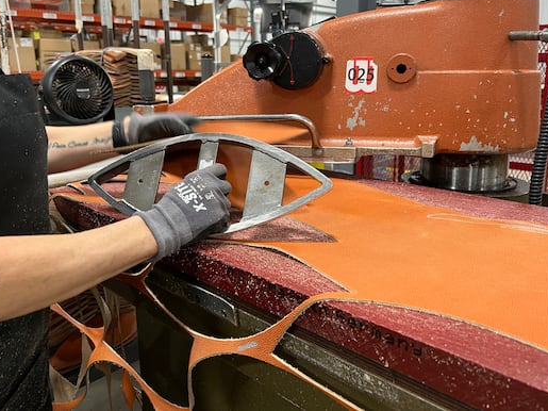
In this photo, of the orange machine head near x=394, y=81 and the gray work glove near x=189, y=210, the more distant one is the orange machine head.
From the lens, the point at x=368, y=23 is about 121.4 centimetres away.
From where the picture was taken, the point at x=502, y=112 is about 115.1 centimetres away.
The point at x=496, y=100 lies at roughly 114.7 centimetres from the camera.
